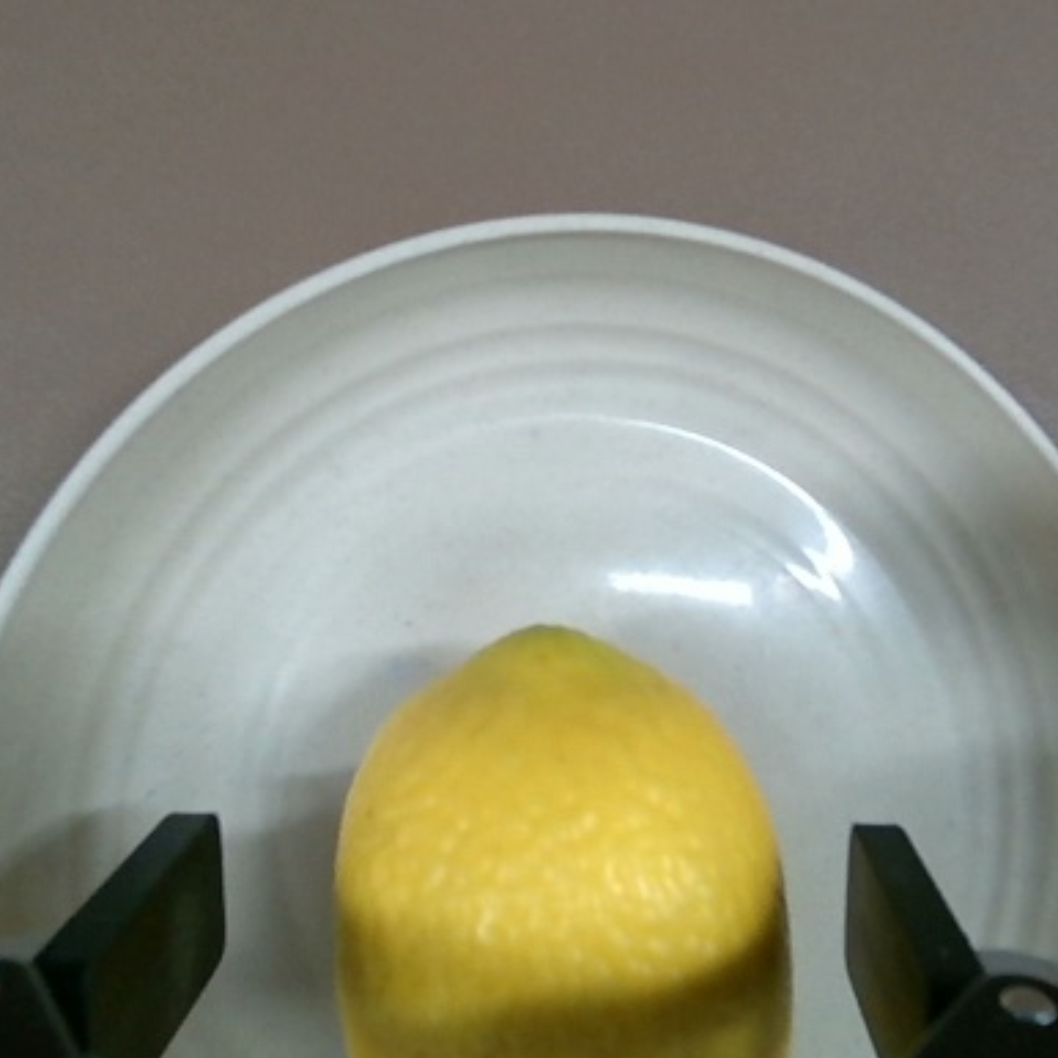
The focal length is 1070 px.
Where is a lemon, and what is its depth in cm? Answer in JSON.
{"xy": [560, 872], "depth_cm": 11.9}
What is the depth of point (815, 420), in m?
0.19
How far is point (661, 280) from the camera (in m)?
0.18
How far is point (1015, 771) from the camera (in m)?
0.19
